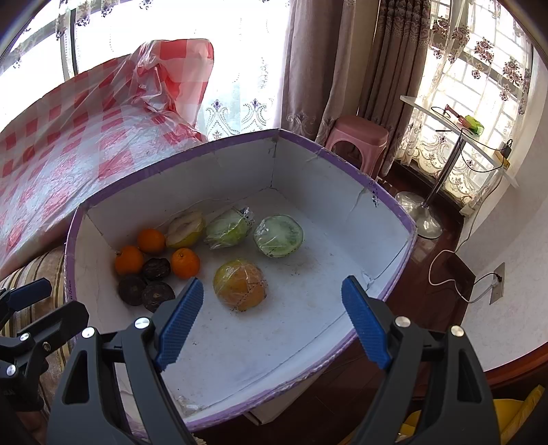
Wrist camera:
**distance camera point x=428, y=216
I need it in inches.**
About 46.3 inches from the camera.

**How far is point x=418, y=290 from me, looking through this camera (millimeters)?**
848 millimeters or so.

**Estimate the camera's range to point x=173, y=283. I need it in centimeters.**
I'd say 23.8 centimeters.

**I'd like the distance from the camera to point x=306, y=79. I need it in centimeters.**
79.7 centimeters or so.

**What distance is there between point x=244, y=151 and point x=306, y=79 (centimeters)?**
I get 78.5 centimeters.

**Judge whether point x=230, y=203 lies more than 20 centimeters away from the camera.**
yes

